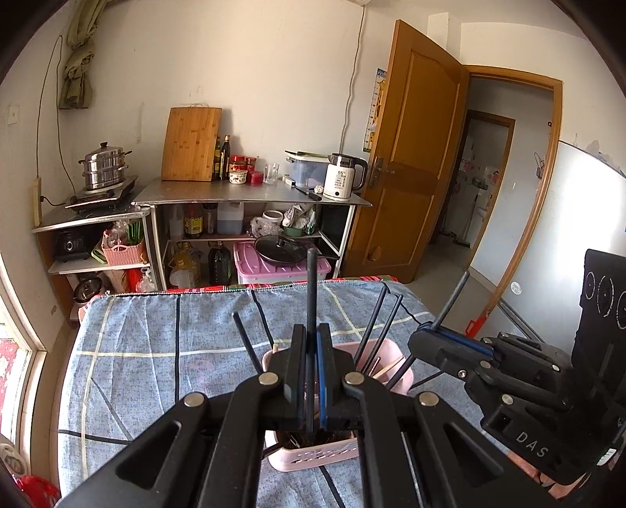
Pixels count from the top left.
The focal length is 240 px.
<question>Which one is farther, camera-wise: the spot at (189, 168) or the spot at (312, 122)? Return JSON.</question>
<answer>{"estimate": "spot at (312, 122)"}</answer>
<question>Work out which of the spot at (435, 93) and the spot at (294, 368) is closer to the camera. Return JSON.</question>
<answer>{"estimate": "spot at (294, 368)"}</answer>
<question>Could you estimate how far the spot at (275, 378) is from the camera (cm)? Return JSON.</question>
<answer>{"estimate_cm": 8.0}</answer>
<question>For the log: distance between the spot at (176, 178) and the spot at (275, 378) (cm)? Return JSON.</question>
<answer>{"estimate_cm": 140.7}</answer>
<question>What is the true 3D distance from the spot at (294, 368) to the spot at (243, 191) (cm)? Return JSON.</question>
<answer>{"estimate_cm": 116.5}</answer>
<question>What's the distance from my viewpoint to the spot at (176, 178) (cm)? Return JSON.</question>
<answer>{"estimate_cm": 114.3}</answer>
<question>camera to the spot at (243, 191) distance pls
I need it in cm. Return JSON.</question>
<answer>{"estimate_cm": 112.3}</answer>
